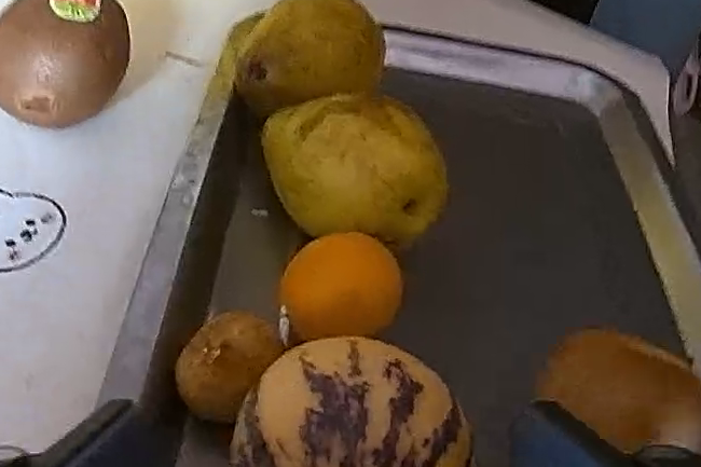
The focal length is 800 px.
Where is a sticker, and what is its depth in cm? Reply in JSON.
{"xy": [2, 229], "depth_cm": 23.8}
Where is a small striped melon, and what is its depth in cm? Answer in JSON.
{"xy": [351, 449], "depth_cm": 15.3}
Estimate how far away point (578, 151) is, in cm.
35.6
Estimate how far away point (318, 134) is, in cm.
25.0
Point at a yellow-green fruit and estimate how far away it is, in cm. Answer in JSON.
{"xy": [351, 161], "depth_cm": 24.4}
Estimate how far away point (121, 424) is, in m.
0.119
